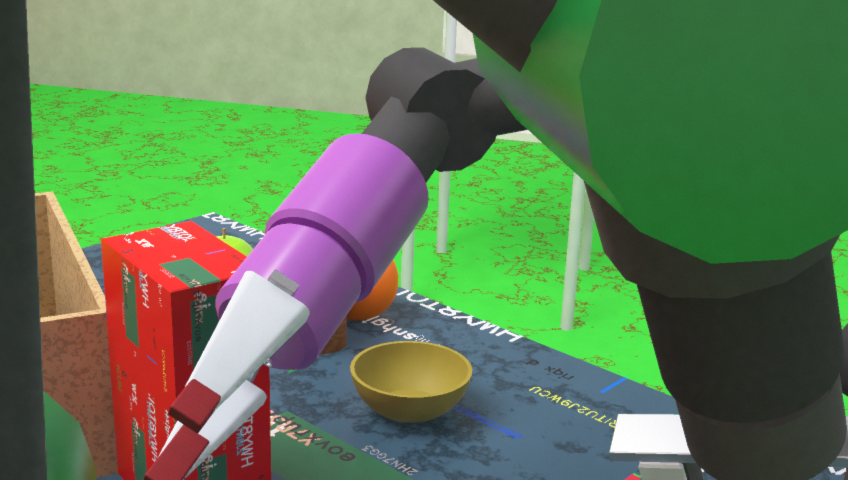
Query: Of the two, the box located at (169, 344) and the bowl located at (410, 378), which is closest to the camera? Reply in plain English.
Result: The closer one is the box.
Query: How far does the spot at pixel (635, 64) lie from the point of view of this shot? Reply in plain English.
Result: Looks like 266 mm.
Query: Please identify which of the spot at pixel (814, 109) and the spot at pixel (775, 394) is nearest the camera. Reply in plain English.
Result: Should be the spot at pixel (814, 109).
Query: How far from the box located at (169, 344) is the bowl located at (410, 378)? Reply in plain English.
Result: approx 280 mm
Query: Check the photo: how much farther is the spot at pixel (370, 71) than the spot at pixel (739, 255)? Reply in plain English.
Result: Looks like 3948 mm.
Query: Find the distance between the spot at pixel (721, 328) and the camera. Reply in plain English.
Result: It's roughly 352 mm from the lens.
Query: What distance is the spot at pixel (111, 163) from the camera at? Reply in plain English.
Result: I'd estimate 3610 mm.
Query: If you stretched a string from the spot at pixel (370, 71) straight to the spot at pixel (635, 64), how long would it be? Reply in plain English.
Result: I'd say 4026 mm.
